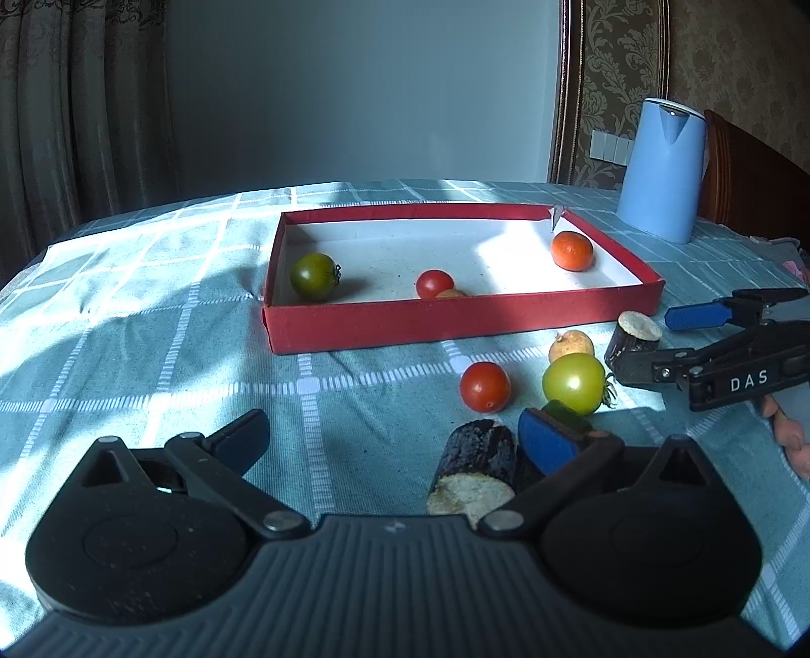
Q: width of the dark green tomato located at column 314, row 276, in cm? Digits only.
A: 3.3
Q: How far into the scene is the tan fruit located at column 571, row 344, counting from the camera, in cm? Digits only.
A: 20.3
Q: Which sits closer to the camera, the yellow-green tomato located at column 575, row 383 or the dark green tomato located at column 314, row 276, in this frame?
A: yellow-green tomato
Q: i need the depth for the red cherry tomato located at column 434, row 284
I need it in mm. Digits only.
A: 260
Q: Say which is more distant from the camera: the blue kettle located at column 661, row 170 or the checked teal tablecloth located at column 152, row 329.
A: blue kettle
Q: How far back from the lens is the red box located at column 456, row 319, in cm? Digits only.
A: 23.0
